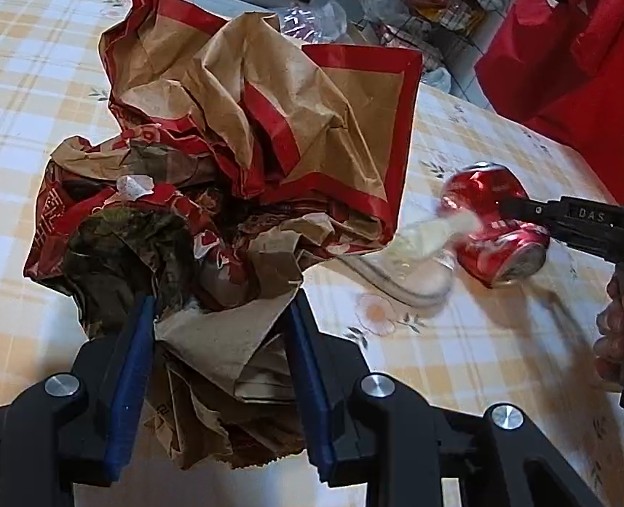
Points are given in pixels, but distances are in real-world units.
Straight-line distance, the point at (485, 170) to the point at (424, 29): 125.6 centimeters.
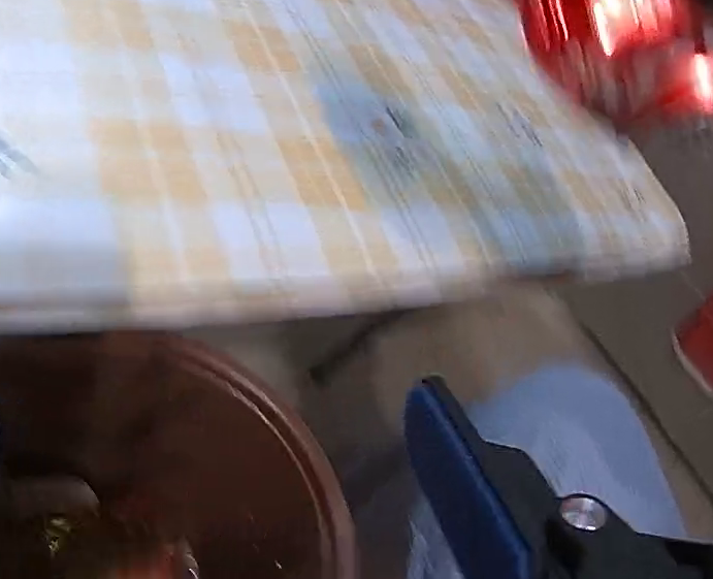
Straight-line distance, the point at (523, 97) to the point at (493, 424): 34.6 centimeters.
